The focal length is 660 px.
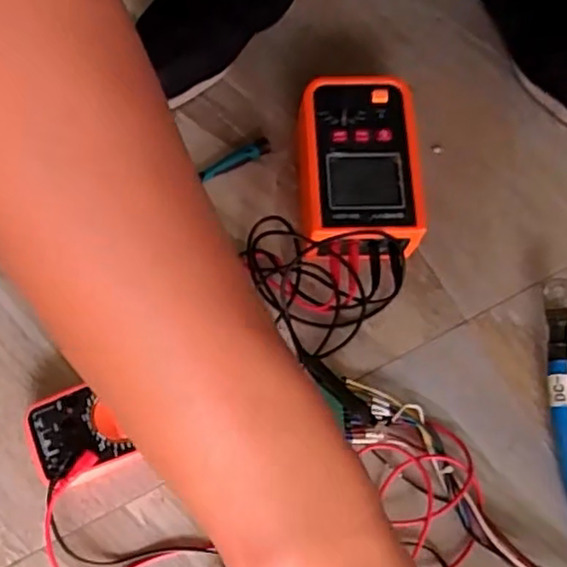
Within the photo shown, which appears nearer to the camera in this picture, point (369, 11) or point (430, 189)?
point (430, 189)

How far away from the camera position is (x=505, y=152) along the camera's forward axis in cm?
70.6

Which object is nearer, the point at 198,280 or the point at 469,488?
the point at 198,280

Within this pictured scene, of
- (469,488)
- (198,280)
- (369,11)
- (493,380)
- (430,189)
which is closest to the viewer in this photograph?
(198,280)

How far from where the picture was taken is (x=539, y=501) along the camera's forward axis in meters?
0.58

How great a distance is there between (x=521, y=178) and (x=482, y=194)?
4.3cm

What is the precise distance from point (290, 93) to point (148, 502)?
451 mm

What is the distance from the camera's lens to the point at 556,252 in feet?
2.20

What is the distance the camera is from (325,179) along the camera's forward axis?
0.61m

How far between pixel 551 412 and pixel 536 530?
0.10 m

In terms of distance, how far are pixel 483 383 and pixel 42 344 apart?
1.310ft

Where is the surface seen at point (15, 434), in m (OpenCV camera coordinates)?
(-0.235, 0.132, 0.550)

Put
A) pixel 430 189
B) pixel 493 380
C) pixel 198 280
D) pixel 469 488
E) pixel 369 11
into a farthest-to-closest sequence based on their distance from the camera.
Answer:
1. pixel 369 11
2. pixel 430 189
3. pixel 493 380
4. pixel 469 488
5. pixel 198 280

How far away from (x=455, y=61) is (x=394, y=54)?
6.4 centimetres

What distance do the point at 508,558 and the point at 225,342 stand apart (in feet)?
1.45

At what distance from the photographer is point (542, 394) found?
2.005 ft

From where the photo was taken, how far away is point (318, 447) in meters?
0.21

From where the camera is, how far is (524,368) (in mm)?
622

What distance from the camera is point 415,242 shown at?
0.61m

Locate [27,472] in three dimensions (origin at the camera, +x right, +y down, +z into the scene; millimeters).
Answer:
(-221, 164, 540)

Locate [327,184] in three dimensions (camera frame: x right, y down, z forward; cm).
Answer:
(3.7, -8.7, 61.4)

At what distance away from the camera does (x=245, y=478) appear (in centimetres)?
20.7
